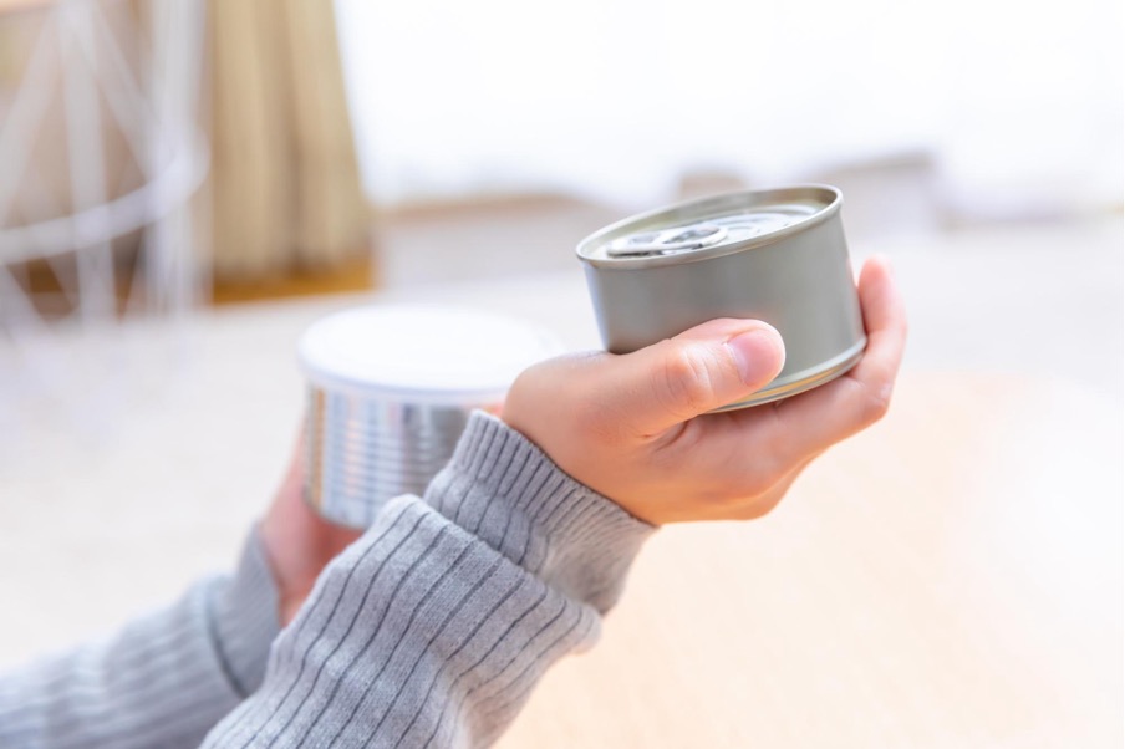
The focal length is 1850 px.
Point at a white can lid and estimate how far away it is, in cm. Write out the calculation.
Location: (422, 353)
Endpoints: (298, 353), (561, 351)
Apparent span = sqrt((561 - 298)^2 + (353 - 351)^2) = 263 px
Physical span: about 10.0 cm
Distance = focal length * physical span / apparent span = 1850 * 10.0 / 263 = 70.3 cm
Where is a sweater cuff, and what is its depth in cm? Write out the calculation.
Location: (536, 511)
Endpoints: (454, 454), (624, 574)
Apparent span = sqrt((624 - 454)^2 + (574 - 454)^2) = 208 px
Physical span: about 6.6 cm
Distance = focal length * physical span / apparent span = 1850 * 6.6 / 208 = 58.7 cm
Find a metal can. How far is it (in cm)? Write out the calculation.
Location: (733, 278)
Endpoints: (579, 258), (858, 295)
Apparent span = sqrt((858 - 579)^2 + (295 - 258)^2) = 281 px
Physical span: about 7.9 cm
Distance = focal length * physical span / apparent span = 1850 * 7.9 / 281 = 52.0 cm
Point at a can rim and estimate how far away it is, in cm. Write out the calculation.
Location: (712, 205)
Endpoints: (575, 253), (841, 195)
Apparent span = sqrt((841 - 575)^2 + (253 - 195)^2) = 272 px
Physical span: about 8.1 cm
Distance = focal length * physical span / apparent span = 1850 * 8.1 / 272 = 55.1 cm
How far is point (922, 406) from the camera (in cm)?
75.0
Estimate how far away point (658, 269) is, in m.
0.51
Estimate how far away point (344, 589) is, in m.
0.60
